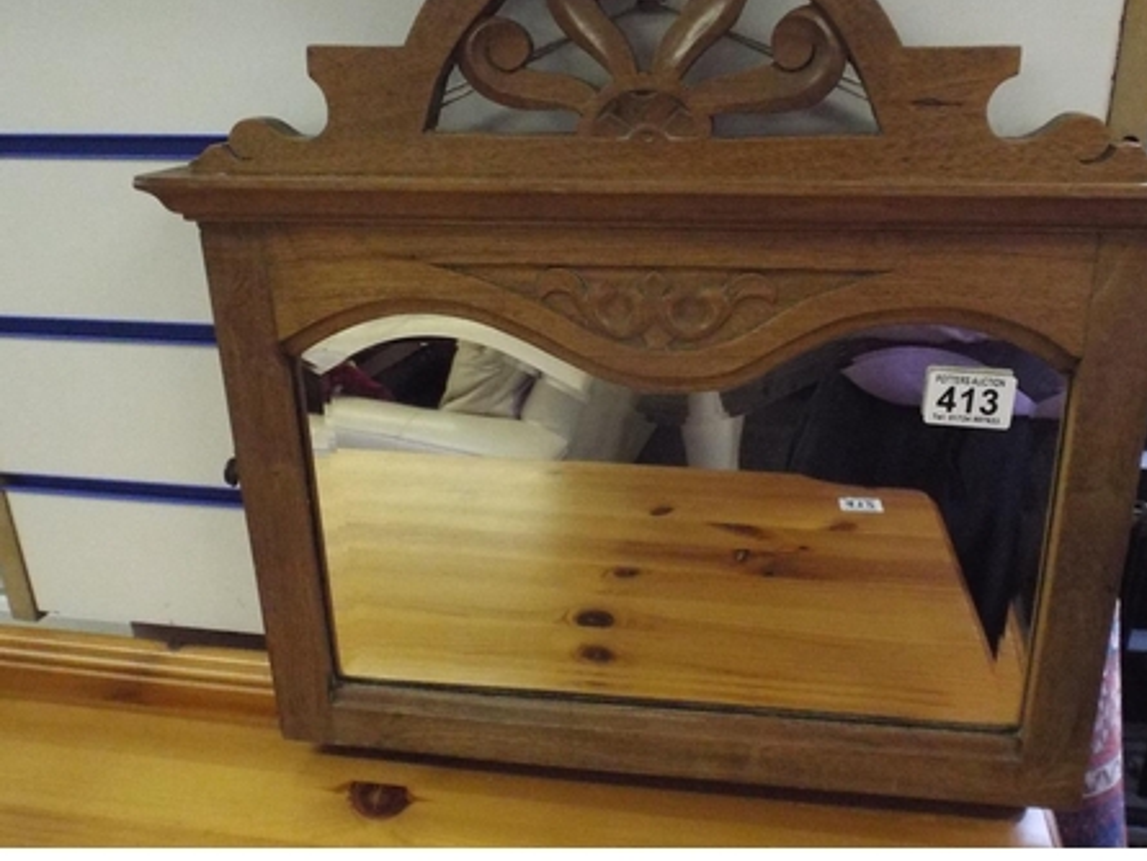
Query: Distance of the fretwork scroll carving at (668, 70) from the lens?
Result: About 20 in
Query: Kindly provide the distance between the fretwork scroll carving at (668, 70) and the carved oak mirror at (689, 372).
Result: About 6 in
